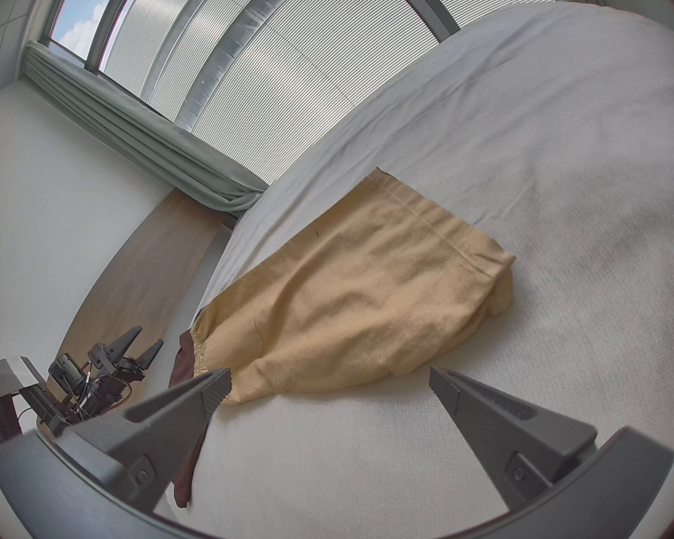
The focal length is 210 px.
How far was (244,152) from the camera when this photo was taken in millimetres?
1110

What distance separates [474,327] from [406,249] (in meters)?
0.092

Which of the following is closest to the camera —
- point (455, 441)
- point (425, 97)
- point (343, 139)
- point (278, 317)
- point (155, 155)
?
point (455, 441)

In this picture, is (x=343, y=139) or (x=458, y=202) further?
(x=343, y=139)

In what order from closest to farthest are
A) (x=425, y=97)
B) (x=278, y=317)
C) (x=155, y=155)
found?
(x=278, y=317)
(x=425, y=97)
(x=155, y=155)

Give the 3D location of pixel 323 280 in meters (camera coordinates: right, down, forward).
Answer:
(-0.015, 0.013, 0.252)

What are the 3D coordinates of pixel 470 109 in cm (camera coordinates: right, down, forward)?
(20.3, -23.7, 24.1)

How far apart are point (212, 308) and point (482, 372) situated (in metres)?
0.416

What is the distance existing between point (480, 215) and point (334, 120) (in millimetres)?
1140

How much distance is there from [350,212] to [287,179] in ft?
2.525

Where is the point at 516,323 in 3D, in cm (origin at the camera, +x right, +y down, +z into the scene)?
(11.4, 3.5, 11.1)

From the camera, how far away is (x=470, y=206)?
0.572 feet

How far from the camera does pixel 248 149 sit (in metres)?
1.097

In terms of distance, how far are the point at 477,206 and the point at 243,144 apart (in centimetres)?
131.4

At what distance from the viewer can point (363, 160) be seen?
1.328 ft

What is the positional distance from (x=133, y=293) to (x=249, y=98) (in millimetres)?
1125

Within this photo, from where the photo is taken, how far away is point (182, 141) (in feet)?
2.974

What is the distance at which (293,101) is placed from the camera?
0.917 meters

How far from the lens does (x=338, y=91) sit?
891 millimetres

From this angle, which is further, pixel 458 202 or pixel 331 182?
pixel 331 182

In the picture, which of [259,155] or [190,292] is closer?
[190,292]

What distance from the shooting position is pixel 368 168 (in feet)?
1.204

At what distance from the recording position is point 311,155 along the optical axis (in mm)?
860
